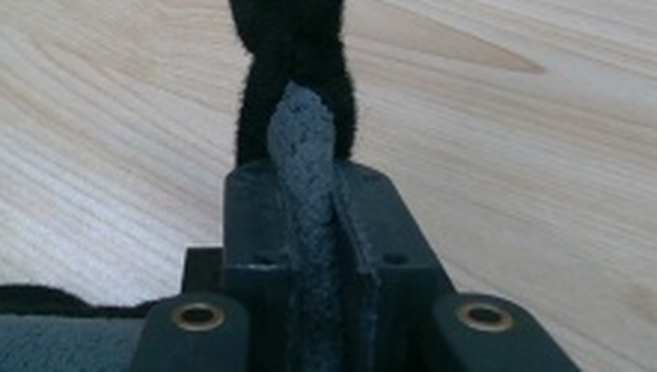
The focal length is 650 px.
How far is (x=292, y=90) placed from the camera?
0.105 meters

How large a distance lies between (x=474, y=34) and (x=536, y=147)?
40mm

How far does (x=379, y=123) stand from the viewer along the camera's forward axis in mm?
169

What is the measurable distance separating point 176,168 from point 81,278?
36mm

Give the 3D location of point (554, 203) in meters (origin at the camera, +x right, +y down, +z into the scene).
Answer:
(0.051, 0.004, 0.156)

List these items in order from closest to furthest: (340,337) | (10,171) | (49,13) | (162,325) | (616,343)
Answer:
(162,325) < (340,337) < (616,343) < (10,171) < (49,13)

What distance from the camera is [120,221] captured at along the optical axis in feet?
0.509

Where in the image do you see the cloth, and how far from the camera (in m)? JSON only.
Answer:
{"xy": [307, 206], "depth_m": 0.096}

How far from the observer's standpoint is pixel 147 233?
6.03 inches

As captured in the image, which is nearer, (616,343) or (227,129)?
(616,343)

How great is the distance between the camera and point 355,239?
0.277ft

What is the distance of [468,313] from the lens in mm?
74

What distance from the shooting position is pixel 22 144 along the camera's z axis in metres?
0.169

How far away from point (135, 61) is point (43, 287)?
0.072 meters

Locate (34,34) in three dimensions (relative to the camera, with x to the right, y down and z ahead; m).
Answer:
(-0.092, -0.048, 0.191)

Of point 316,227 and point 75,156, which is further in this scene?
point 75,156

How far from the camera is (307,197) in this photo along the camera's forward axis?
0.097 m

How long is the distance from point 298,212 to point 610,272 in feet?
0.274
